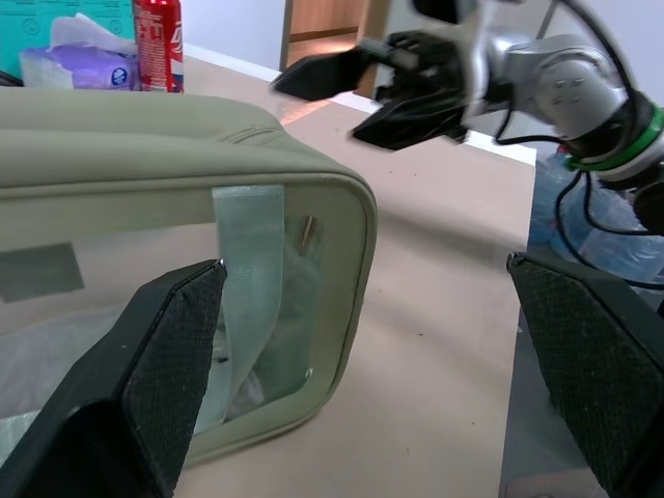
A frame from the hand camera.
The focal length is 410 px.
Straight-line distance, point (245, 202) to point (358, 247) in cm? 6.1cm
Straight-line distance, point (175, 39) to point (490, 482) in cm? 55.0cm
Straight-line distance, point (501, 397) to point (291, 475) in cm? 14.4cm
Is point (291, 475) further away from the camera than point (175, 39)? No
How much distance separates the camera from point (358, 247) in cm? 18.3cm
From the camera's viewpoint, is point (304, 446) closer in than point (245, 202)? No
Let me know the depth of point (490, 482). Measure in cm. 21.4cm
What's the depth to point (501, 397) in cm? 26.1cm
